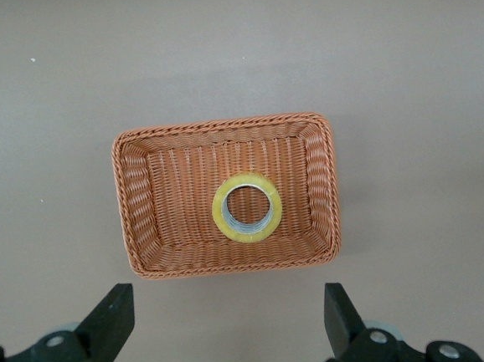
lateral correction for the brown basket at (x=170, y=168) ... left
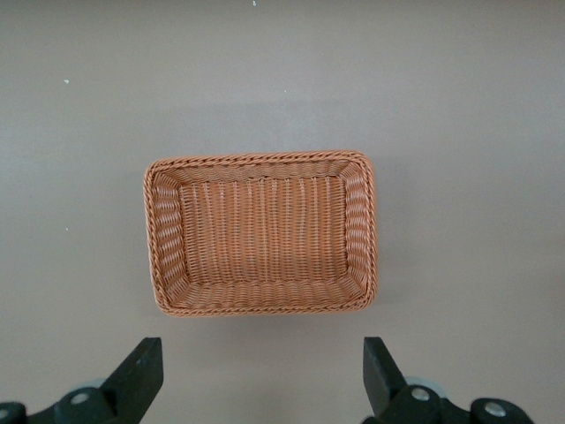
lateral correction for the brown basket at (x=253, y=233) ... left
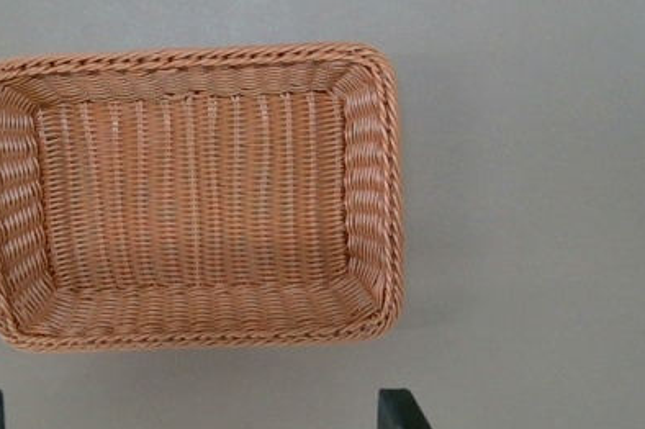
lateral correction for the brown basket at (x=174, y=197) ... left
